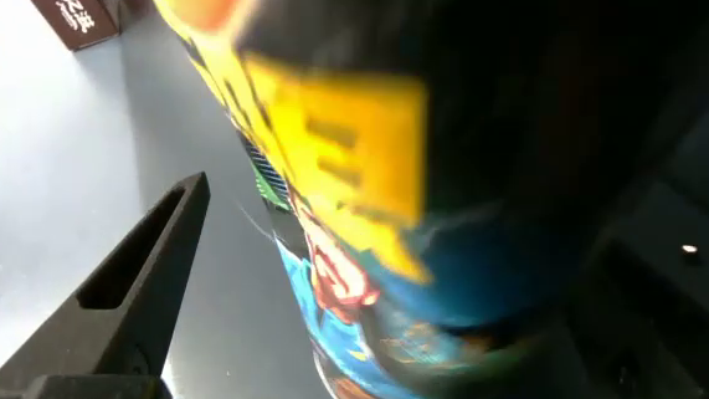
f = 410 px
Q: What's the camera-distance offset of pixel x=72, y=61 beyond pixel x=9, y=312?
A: 12.5 cm.
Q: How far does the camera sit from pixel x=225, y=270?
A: 19.7 cm.
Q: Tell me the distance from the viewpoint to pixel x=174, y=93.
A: 28.3 cm.
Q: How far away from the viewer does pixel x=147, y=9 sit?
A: 35.1 cm.
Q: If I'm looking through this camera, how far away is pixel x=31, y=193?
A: 24.3 cm.
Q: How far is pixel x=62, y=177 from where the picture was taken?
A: 24.8 cm.
